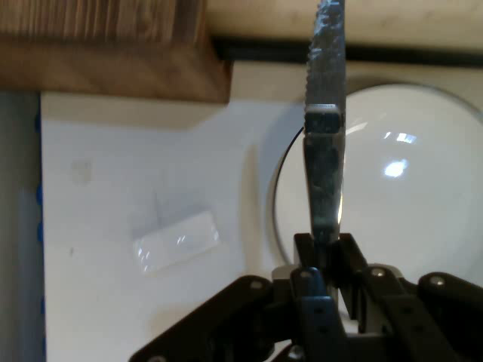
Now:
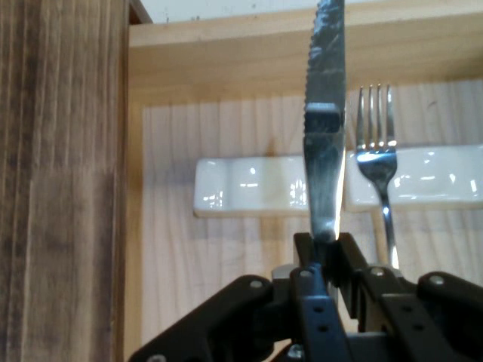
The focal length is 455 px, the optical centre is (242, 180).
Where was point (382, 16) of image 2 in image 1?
out of view
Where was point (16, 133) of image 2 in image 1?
out of view
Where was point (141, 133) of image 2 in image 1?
out of view
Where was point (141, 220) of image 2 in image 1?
out of view
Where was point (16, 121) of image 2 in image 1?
out of view
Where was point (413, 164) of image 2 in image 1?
out of view
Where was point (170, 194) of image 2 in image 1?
out of view
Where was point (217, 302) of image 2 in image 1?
on the gripper
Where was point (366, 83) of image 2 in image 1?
out of view
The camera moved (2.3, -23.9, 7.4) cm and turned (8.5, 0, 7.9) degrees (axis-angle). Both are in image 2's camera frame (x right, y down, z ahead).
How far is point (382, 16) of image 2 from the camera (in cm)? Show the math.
Match in image 1: out of view, so can't triangulate
Depth by eye ≈ 27.7 cm
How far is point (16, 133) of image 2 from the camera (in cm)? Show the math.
Match in image 1: out of view, so can't triangulate
Depth by eye ≈ 26.2 cm
